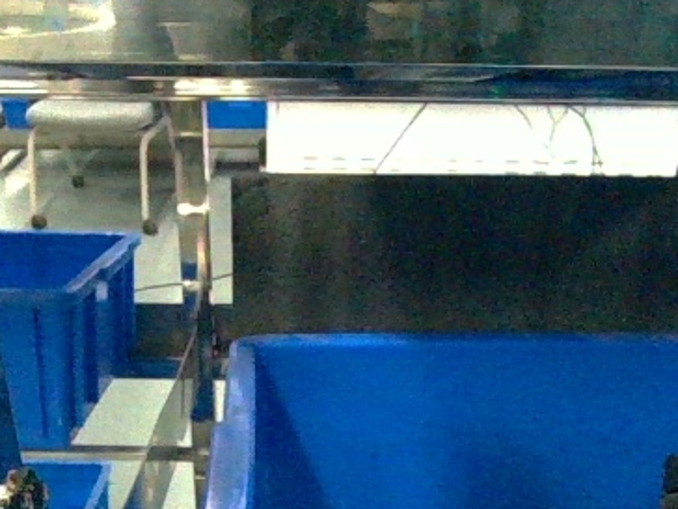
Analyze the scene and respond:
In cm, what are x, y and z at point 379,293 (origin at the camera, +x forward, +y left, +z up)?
(50.6, -2.6, -2.6)

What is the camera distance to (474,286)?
20.05 inches

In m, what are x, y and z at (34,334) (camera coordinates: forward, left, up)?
(0.674, 0.280, -0.073)

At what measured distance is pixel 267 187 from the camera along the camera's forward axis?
1.597ft

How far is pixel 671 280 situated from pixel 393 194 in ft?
0.649

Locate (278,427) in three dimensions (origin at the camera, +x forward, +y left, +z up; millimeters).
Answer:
(499, 41, -117)

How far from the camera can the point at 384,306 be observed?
1.667 feet

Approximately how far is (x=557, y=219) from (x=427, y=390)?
141 mm

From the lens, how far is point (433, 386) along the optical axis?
0.503 metres

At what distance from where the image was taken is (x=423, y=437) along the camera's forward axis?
51.4 cm

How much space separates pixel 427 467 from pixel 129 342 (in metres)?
0.530

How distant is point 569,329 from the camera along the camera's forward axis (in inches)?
20.54

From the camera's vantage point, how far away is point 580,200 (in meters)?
0.501

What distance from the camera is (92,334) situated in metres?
0.769

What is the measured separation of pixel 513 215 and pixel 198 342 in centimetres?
52.4

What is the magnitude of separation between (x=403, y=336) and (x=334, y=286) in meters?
0.056

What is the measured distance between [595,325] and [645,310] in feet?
0.114

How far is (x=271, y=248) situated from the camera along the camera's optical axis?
49.4 cm
